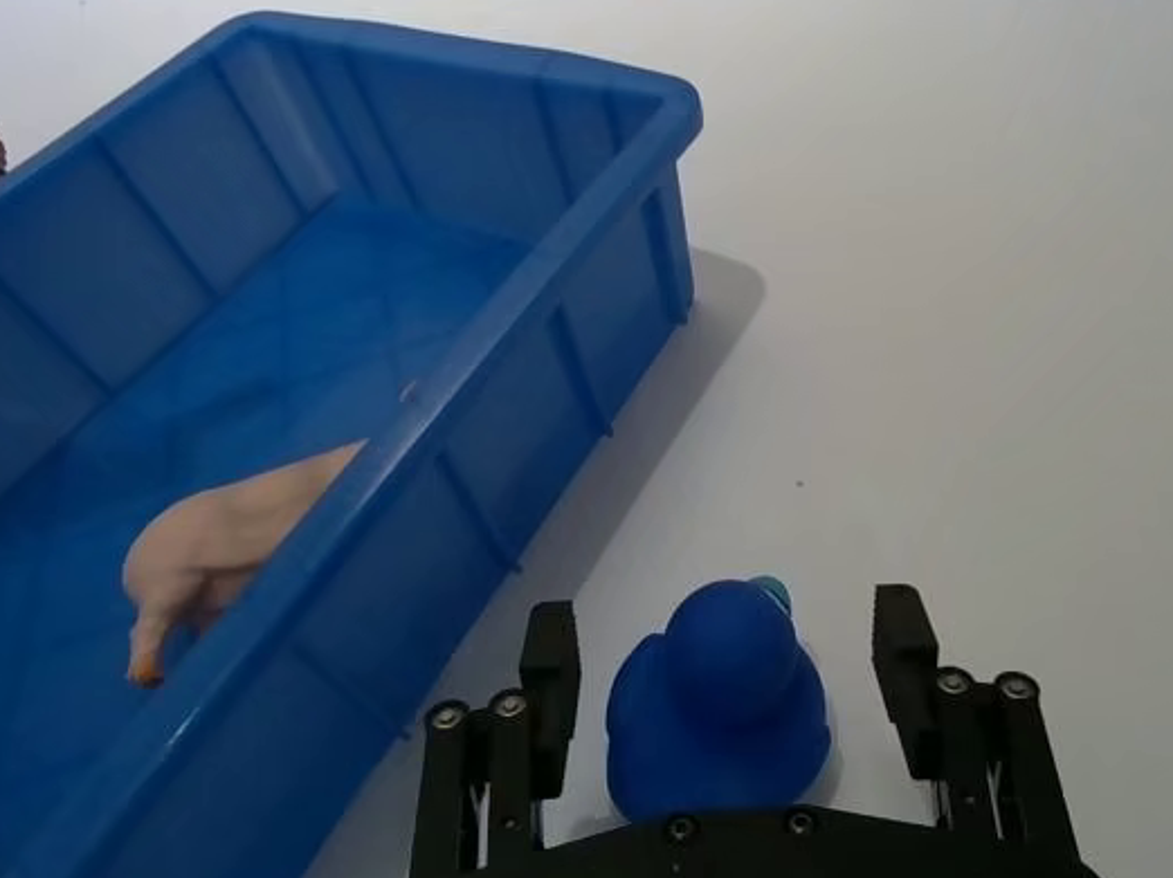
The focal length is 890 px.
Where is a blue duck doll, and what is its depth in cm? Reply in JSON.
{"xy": [715, 697], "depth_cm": 16.3}
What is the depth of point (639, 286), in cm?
24.6
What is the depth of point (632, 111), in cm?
24.1
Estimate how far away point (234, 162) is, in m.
0.299
